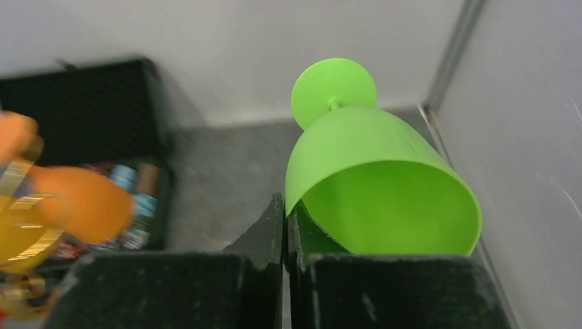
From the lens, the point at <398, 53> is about 60.9 cm away.
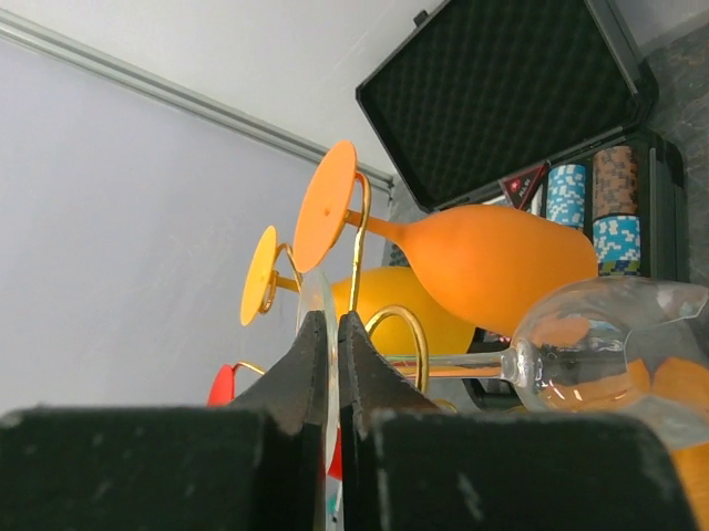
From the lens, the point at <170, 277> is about 78.8 cm away.
